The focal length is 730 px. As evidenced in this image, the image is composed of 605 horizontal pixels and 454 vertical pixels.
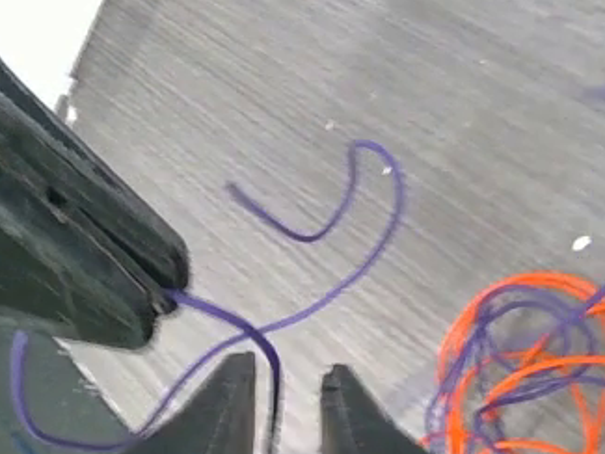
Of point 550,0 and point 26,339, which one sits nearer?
point 550,0

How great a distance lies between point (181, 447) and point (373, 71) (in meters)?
0.23

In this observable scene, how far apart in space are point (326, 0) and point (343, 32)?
0.02 meters

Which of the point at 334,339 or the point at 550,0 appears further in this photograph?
the point at 334,339

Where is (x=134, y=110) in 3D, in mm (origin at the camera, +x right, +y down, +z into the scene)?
(-85, -58, 376)

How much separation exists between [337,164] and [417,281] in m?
0.06

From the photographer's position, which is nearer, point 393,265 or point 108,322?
point 108,322

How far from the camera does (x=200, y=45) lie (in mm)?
356

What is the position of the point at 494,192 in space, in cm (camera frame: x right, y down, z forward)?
(6.9, -1.2, 26.5)

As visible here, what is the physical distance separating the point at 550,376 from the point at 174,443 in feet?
0.60

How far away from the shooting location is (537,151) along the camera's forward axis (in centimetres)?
25.9

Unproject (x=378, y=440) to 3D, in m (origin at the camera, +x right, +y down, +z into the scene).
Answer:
(0.010, 0.029, 0.097)

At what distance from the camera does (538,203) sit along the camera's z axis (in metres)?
0.26

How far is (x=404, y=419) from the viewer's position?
0.888 ft

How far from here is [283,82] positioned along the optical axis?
1.066 feet

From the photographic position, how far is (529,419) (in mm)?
246

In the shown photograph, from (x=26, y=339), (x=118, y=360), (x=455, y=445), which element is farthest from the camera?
(x=26, y=339)

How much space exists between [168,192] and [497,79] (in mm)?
164

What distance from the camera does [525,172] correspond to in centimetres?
26.0

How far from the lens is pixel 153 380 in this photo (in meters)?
0.34

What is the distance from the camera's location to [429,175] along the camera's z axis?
0.28 metres

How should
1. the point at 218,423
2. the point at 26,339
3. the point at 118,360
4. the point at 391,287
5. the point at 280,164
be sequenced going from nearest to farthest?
the point at 218,423 → the point at 391,287 → the point at 280,164 → the point at 118,360 → the point at 26,339

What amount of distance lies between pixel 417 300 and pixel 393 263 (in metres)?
0.02
